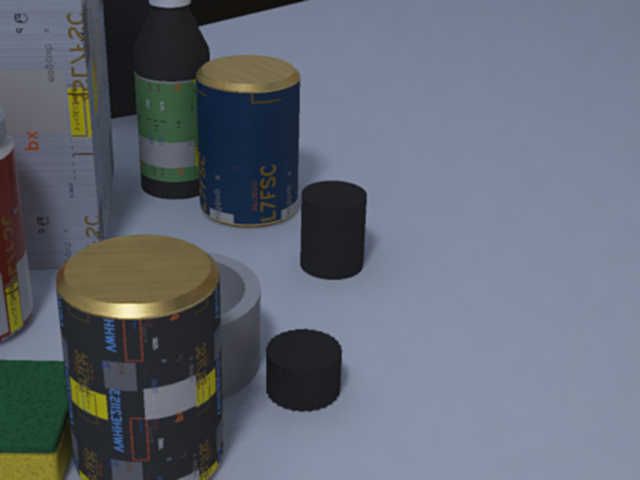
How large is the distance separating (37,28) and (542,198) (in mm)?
408

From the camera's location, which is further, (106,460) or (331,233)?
(331,233)

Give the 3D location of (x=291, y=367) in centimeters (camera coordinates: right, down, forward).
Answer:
(-1.5, 6.8, 54.6)

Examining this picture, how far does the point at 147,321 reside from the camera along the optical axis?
43.9 centimetres

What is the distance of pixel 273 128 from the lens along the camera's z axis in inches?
28.15

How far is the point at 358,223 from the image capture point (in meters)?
0.67

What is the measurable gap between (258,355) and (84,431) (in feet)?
0.44

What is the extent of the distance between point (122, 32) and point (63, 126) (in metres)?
0.29

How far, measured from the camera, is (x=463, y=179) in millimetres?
838

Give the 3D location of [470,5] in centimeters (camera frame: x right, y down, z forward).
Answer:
(19.6, -30.5, 133.5)

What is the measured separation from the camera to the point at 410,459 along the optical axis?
0.52 meters

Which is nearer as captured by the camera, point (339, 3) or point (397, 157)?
point (397, 157)

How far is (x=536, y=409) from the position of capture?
0.56 meters

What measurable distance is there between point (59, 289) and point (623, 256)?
16.84 inches

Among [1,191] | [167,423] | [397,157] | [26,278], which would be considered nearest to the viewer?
[167,423]

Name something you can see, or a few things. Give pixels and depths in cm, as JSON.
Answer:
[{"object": "cap", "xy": [303, 370], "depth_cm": 54.4}, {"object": "bottle", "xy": [169, 99], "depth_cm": 75.1}]

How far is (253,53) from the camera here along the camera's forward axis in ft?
3.69

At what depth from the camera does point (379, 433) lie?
21.31 inches
